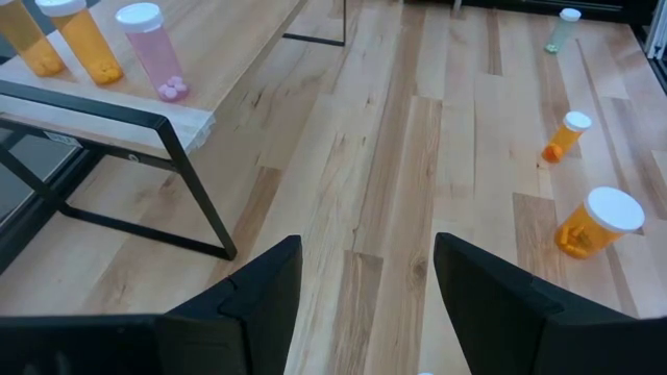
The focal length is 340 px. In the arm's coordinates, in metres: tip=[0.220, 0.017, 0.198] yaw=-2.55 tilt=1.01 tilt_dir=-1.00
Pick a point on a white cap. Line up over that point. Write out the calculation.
White cap: at (615, 209)
Going straight down, the gripper lands at: (342, 372)
Error right in the picture ≈ 0.241 m
Error up in the picture ≈ 0.116 m
Picture right, in the arm's axes = (cos(yaw), sin(yaw)) = (cos(-2.55), sin(-2.55)) = (-0.830, -0.558)
Picture up, in the arm's axes = (-sin(yaw), cos(yaw)) = (0.558, -0.830)
Move = error right * picture right + error up * picture up = 0.241 * (-0.830, -0.558) + 0.116 * (0.558, -0.830) = (-0.135, -0.231) m
New position = tip + move = (0.220, 0.017) + (-0.135, -0.231) = (0.085, -0.214) m
Distance to move = sqrt((-0.135)^2 + (-0.231)^2) = 0.268 m
Already lined up (within 0.02 m)? 0.268 >= 0.02, so no
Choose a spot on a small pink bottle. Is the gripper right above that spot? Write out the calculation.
Small pink bottle: at (140, 19)
Going straight down, the gripper lands at: (342, 372)
Error right in the picture ≈ -0.130 m
Error up in the picture ≈ 0.157 m
Picture right, in the arm's axes = (cos(yaw), sin(yaw)) = (cos(-2.55), sin(-2.55)) = (-0.830, -0.558)
Picture up, in the arm's axes = (-sin(yaw), cos(yaw)) = (0.558, -0.830)
Move = error right * picture right + error up * picture up = -0.130 * (-0.830, -0.558) + 0.157 * (0.558, -0.830) = (0.196, -0.058) m
New position = tip + move = (0.220, 0.017) + (0.196, -0.058) = (0.416, -0.041) m
Distance to move = sqrt(0.196^2 + (-0.058)^2) = 0.204 m
Lined up (within 0.02 m)? 0.204 >= 0.02, so no
